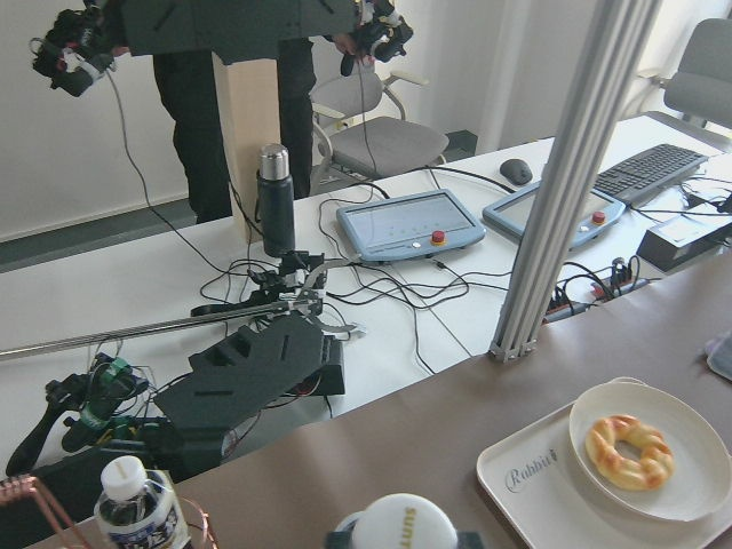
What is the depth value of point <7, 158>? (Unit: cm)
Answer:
It's roughly 200 cm from the lens.
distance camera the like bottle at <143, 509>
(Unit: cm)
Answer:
44 cm from the camera.
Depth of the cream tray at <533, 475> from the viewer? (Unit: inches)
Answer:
About 27 in.
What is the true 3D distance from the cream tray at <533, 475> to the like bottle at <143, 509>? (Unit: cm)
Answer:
roughly 46 cm
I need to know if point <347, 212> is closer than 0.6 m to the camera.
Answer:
no
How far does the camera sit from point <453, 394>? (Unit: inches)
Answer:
It's 30 in away.
